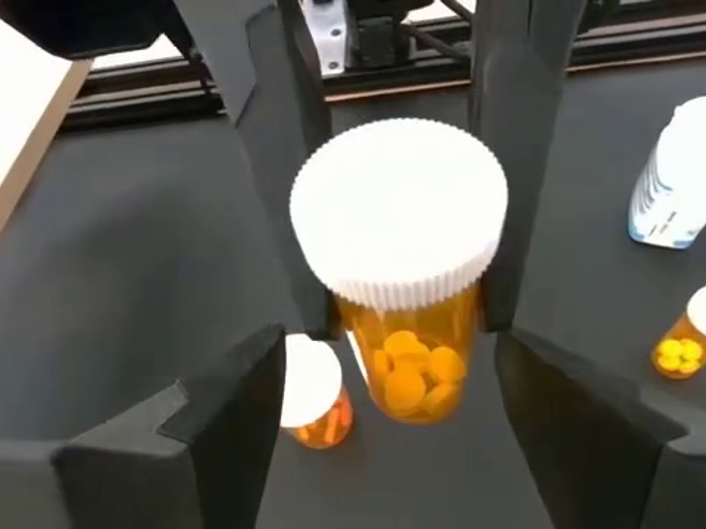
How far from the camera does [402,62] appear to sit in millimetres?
436

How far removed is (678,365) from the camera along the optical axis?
257mm

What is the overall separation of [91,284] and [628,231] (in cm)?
39.4

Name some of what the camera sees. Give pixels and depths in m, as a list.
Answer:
- white bottle [692,174]: 0.262 m

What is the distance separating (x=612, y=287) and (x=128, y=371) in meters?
0.323

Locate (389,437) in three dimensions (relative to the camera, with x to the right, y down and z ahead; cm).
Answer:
(2.0, 9.9, 27.1)

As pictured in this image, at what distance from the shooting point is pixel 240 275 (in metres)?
0.351

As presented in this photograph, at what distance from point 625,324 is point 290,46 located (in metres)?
0.281

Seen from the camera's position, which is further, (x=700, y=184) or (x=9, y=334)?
(x=9, y=334)

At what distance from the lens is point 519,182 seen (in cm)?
7.2

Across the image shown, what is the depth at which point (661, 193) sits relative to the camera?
0.278 m

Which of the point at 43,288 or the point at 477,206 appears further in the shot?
the point at 43,288

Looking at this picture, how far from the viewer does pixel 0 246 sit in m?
0.409

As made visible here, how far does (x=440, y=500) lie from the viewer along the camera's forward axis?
0.250 m

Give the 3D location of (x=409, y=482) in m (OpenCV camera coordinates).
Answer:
(0.031, 0.118, 0.257)

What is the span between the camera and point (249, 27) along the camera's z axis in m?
0.078

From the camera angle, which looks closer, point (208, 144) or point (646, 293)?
point (646, 293)

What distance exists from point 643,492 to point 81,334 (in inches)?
14.59
